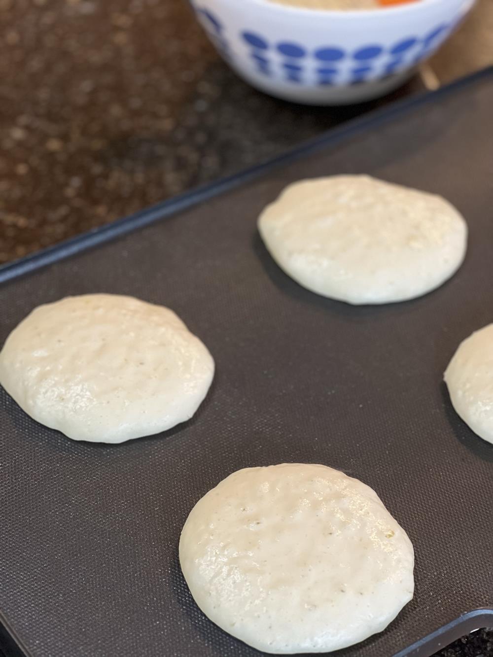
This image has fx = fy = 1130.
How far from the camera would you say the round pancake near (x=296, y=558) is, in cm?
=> 49.6 centimeters
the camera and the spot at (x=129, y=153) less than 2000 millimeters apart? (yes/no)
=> yes
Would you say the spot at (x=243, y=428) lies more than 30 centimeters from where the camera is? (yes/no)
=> yes
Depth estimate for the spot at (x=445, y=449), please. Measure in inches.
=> 21.4 inches
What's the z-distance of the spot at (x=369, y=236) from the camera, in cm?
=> 60.4 centimeters
